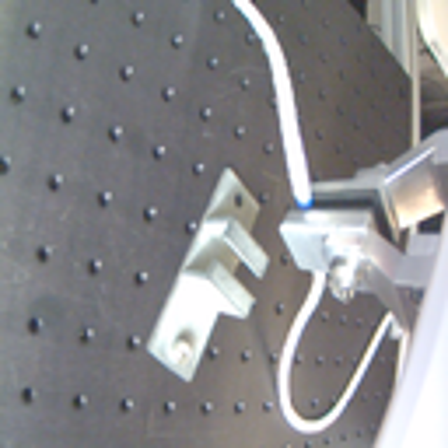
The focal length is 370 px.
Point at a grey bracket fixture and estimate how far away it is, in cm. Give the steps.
Position in the image: (204, 288)
Edges: (182, 263), (246, 291)
Apparent span = √((246 − 182)² + (291 − 263)²) = 70 px
Physical span ≈ 3.7 cm
Depth = focal length × physical span / apparent span = 370 × 3.7 / 70 = 19.6 cm
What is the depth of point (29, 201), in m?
0.151
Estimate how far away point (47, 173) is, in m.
0.156
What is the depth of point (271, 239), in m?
0.240
